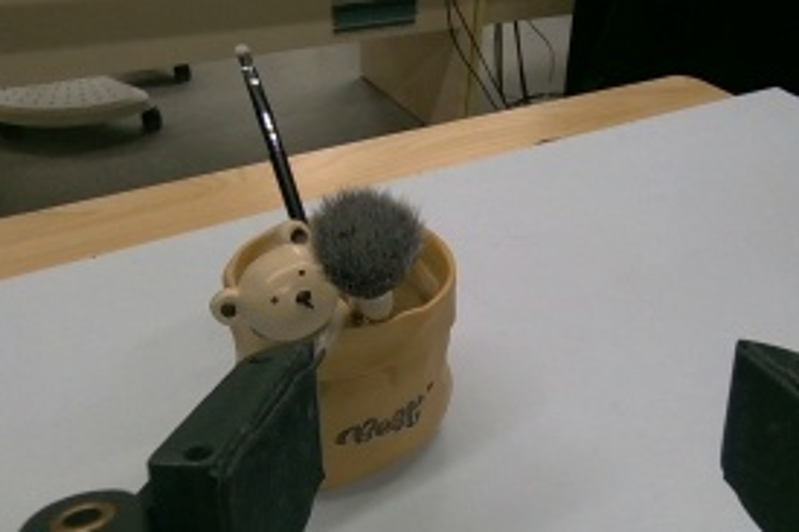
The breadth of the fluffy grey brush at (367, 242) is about 23 millimeters.
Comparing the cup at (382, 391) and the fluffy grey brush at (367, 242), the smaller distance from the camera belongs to the fluffy grey brush.
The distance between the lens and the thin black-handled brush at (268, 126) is 217 millimeters.
